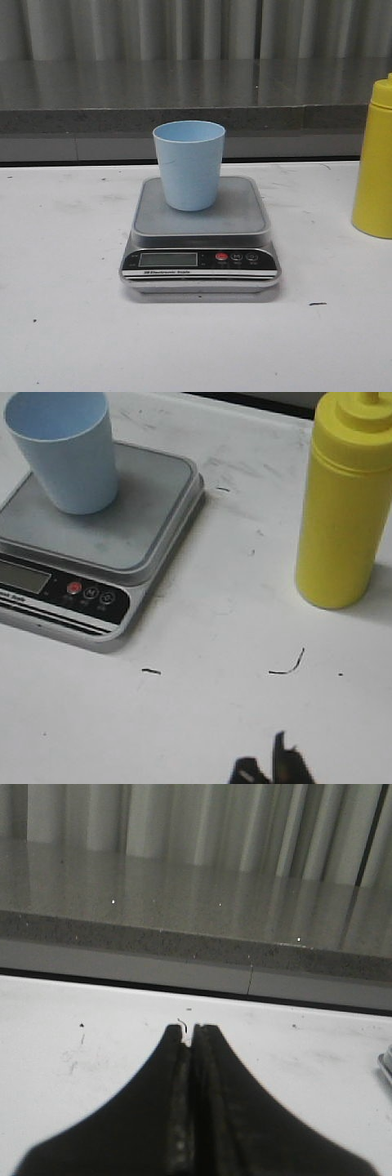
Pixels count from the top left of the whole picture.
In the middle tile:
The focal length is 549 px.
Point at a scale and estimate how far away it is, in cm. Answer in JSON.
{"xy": [86, 539], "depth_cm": 45.0}
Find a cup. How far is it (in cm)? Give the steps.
Location: (64, 449)
Opposite edges: (25, 457), (112, 444)
Apparent size = sqrt((112 - 25)^2 + (457 - 444)^2) = 88 px
True size: about 6.5 cm
Depth = focal length * true size / apparent size = 549 * 6.5 / 88 = 40.6 cm
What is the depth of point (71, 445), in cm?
39.2
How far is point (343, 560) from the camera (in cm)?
41.3
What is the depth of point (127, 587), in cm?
44.4
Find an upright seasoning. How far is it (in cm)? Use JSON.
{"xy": [350, 504], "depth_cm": 36.3}
